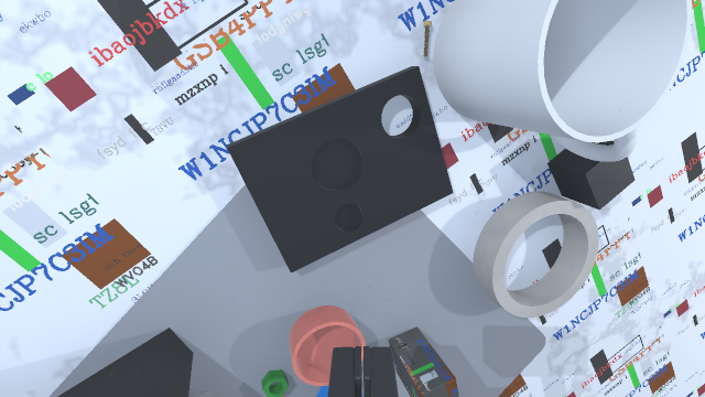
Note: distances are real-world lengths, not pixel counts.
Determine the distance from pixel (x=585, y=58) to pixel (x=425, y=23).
10 cm.
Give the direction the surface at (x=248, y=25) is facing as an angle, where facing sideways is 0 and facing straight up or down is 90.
90 deg.
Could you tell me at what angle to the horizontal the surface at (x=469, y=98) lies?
90 deg.
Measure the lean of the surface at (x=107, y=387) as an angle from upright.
0 deg.
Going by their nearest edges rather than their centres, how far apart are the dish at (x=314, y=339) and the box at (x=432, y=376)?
3 cm.
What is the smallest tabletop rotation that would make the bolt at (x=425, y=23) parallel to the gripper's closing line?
89 deg.
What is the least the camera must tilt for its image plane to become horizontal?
25 deg.
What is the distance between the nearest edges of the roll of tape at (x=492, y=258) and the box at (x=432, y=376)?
6 cm.
